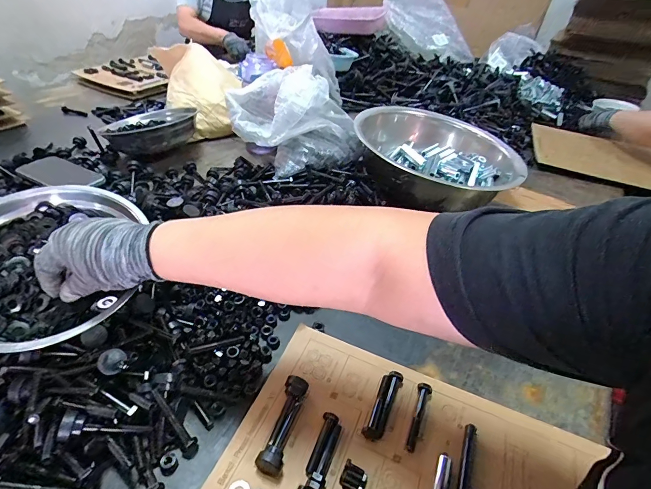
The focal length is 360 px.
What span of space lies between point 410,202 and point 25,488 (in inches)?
25.26

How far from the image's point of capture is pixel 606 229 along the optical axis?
0.214 m

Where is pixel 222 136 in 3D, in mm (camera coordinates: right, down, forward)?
(-266, -279, 945)

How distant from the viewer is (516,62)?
1567 millimetres

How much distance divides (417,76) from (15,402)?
4.761ft

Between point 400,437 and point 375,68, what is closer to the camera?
point 400,437

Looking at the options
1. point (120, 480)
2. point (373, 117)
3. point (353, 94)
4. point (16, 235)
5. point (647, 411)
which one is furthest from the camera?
point (353, 94)

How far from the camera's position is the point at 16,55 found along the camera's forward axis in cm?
176.3

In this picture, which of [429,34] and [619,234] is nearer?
[619,234]

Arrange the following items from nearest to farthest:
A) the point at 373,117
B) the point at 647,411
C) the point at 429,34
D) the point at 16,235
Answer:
the point at 647,411, the point at 16,235, the point at 373,117, the point at 429,34

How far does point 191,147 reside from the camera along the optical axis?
2.953 ft

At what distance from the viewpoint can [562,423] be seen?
42.8cm

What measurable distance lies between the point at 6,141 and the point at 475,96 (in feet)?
4.059

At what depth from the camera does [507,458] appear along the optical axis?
0.385 metres

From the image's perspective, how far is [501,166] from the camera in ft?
2.569

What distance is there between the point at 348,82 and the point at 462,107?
414 millimetres

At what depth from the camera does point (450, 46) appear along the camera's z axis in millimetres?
1685

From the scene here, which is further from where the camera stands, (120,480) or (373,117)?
(373,117)

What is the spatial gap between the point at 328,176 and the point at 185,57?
645 millimetres

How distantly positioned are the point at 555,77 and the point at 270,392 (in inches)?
63.87

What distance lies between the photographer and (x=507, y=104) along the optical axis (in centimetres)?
107.3

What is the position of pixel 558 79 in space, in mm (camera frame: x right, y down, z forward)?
(924, -652, 1444)

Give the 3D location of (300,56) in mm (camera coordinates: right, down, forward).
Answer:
(-63, -475, 922)
